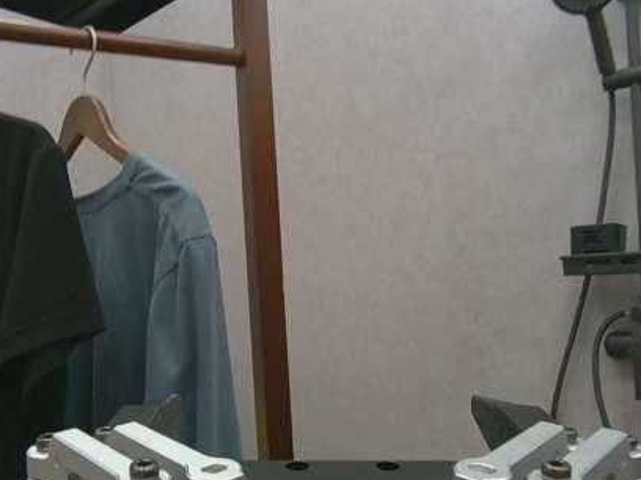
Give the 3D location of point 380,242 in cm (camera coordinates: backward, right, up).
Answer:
(-167.4, 16.2, -0.7)

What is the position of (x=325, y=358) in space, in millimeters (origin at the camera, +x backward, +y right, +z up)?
(-1788, 14, -348)

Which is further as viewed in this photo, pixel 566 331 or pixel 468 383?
pixel 468 383

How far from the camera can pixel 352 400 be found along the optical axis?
1.717m

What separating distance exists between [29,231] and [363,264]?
4.205ft

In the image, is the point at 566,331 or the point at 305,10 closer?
the point at 566,331

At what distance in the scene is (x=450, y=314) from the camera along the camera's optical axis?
1.529 meters

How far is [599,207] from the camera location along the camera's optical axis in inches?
50.77

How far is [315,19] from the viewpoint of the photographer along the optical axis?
1.859m

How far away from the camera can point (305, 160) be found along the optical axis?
6.122ft

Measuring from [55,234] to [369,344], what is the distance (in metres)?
1.289

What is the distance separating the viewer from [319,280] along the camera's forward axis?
5.943 feet

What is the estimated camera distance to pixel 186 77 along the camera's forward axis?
227.7 centimetres

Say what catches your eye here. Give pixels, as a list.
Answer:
- garment [159,314]

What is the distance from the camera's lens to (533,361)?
4.550ft

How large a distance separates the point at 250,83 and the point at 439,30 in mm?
931

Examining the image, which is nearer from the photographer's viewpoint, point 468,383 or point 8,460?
point 8,460

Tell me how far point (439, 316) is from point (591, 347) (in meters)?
0.368
